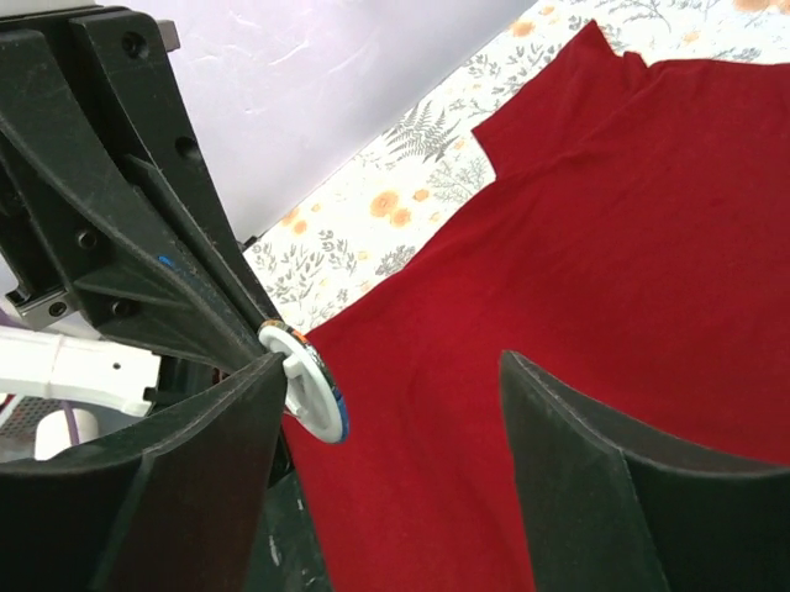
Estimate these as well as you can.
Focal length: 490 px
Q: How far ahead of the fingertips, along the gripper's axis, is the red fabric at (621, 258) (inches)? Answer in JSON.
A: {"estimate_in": 9.3}
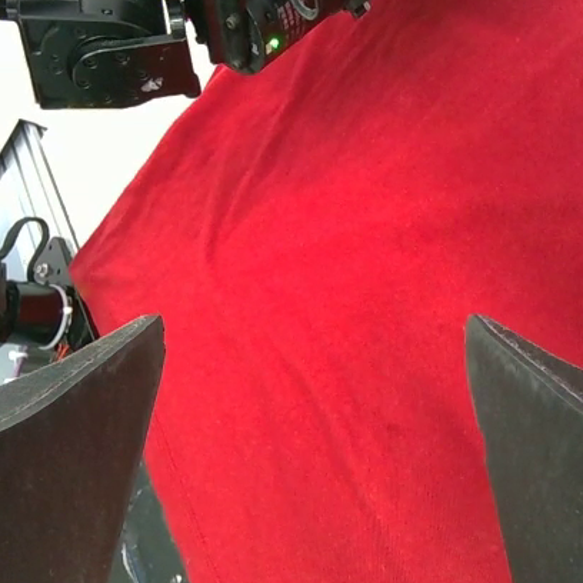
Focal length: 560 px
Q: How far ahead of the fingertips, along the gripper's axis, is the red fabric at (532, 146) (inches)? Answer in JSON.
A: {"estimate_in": 6.6}
